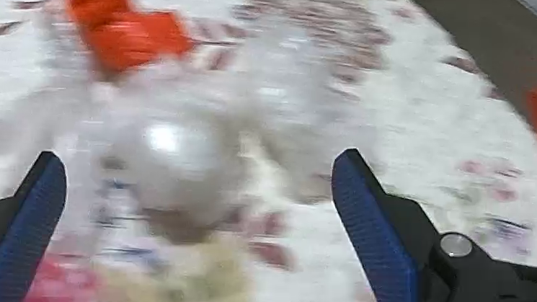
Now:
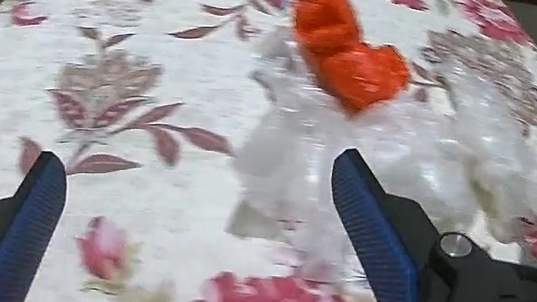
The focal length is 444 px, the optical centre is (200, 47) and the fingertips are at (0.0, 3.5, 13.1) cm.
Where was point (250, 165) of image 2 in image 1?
[16, 148]
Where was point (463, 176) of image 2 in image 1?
[214, 135]
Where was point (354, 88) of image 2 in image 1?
[121, 58]
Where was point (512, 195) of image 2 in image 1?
[302, 150]
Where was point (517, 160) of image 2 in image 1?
[310, 110]
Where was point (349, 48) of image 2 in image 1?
[117, 20]
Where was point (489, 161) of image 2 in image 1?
[265, 115]
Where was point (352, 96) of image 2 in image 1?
[121, 66]
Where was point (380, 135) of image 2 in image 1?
[136, 102]
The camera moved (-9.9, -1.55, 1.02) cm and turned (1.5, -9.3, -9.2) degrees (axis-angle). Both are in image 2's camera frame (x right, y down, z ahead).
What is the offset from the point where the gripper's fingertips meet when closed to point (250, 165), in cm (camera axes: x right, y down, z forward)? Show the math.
Same point in image 1: (16, 148)
Lens distortion: too large to triangulate
Depth ≈ 23.9 cm
Right of the camera = (x − centre x) × depth / focal length = (250 − 200) × 23.9 / 444 = 2.7 cm
Down from the camera = (y − centre y) × depth / focal length = (165 − 47) × 23.9 / 444 = 6.4 cm
From the fingertips = (right, down, depth) − fingertips = (2.7, 6.4, 23.9) − (0.0, 3.5, 13.1) = (2.7, 2.9, 10.8) cm
Would the fingertips close on that exact spot? no
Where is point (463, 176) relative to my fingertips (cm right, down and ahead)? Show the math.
Same point in image 1: (214, 135)
Lens distortion: too large to triangulate
Depth ≈ 17.8 cm
Right of the camera ≈ 12.5 cm
Down from the camera ≈ 6.1 cm
From the fingertips = (right, down, depth) − fingertips = (12.5, 6.1, 17.8) − (0.0, 3.5, 13.1) = (12.5, 2.6, 4.7) cm
Would the fingertips close on that exact spot? no
